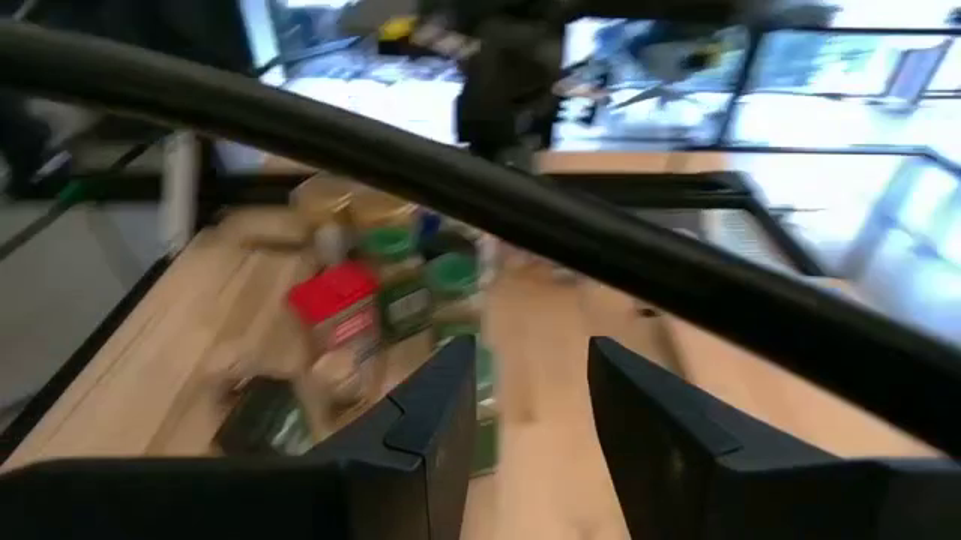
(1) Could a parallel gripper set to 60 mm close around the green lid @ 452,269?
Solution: yes
